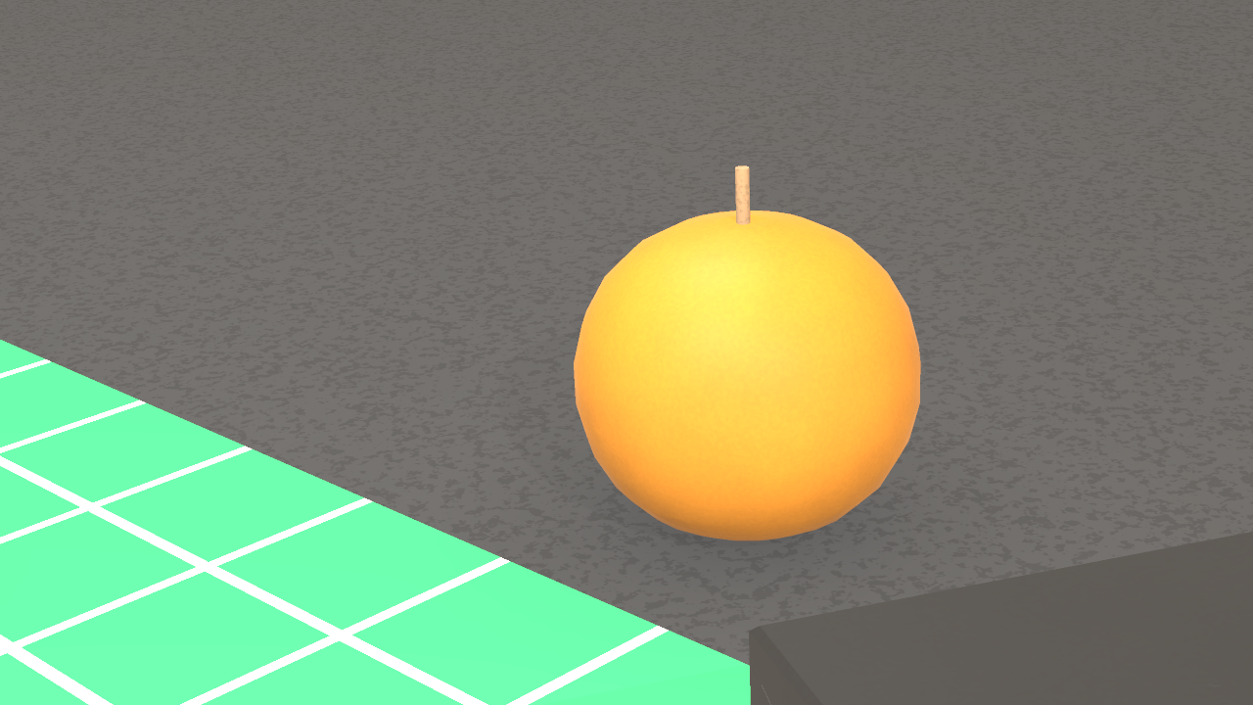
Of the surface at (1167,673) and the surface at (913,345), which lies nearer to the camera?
surface at (1167,673)
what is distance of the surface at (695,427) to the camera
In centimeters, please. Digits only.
35.5
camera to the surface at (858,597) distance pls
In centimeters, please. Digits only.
36.2
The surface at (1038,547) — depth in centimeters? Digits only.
37.7
